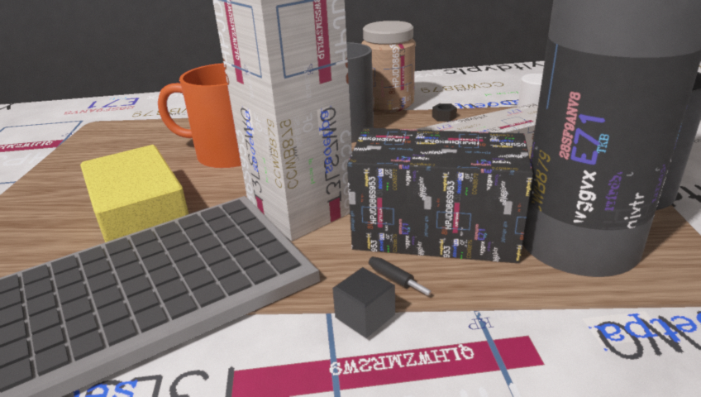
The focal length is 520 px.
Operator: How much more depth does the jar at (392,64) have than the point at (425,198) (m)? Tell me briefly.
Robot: 0.247 metres farther.
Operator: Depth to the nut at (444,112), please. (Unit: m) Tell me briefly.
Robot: 0.610 metres from the camera.
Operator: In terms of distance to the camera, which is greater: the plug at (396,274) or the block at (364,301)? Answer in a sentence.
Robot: The plug is further.
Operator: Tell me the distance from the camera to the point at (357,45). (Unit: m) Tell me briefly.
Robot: Roughly 0.581 metres.
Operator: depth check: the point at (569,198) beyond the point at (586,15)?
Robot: yes
